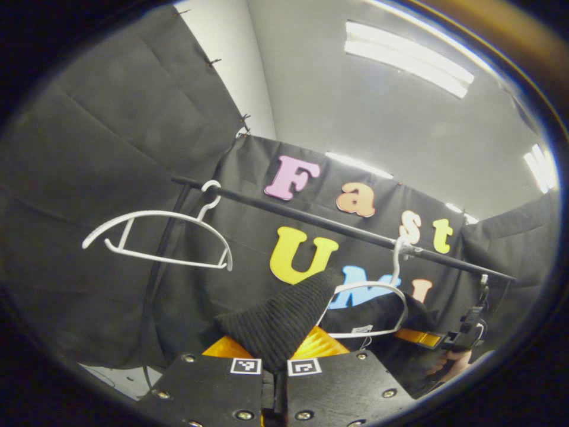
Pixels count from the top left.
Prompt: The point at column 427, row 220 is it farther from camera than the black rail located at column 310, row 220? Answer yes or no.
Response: yes

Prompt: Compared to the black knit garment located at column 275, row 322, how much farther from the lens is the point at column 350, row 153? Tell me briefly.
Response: Roughly 295.8 cm.

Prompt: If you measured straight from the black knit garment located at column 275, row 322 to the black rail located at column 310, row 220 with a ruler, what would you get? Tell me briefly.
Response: They're about 25.6 cm apart.

